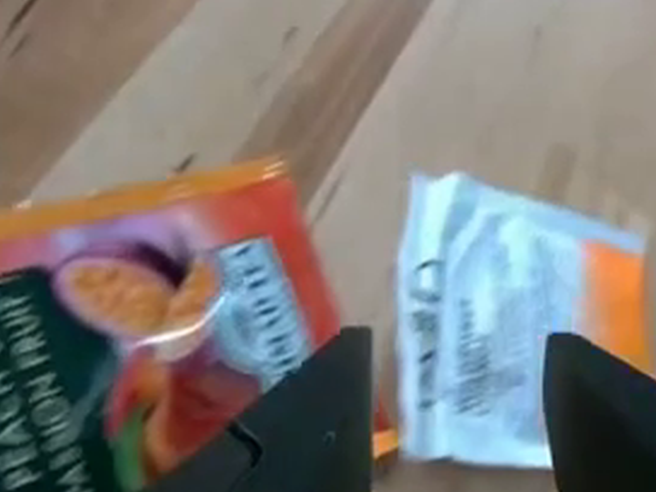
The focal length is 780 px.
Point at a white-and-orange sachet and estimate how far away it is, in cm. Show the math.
Position in the image: (507, 350)
Endpoints: (523, 196), (523, 469)
Size in pixels = 469 − 196 = 273 px
True size ≈ 6.8 cm
Distance = focal length × true size / size in pixels = 780 × 6.8 / 273 = 19.4 cm
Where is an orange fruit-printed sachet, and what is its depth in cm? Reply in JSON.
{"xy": [85, 362], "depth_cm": 13.5}
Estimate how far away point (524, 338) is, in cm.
18.7
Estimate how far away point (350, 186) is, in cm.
18.0
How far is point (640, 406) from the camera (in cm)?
8.0
